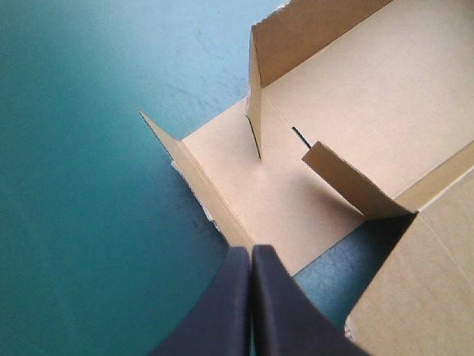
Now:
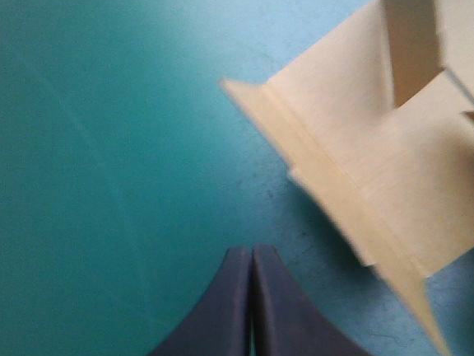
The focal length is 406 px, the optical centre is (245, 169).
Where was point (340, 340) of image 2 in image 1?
on the gripper
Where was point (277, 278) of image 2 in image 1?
on the gripper
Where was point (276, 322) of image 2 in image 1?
on the gripper
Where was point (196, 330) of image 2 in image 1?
on the gripper
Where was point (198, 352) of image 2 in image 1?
on the gripper
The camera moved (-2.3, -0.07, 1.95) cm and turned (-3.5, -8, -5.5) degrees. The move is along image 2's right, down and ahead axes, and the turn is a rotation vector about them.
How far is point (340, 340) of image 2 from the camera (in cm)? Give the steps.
Match in image 1: it moves with the camera, so can't triangulate
Estimated depth ≈ 7.2 cm
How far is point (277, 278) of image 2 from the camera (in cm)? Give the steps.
Match in image 1: it moves with the camera, so can't triangulate
Estimated depth ≈ 9.7 cm
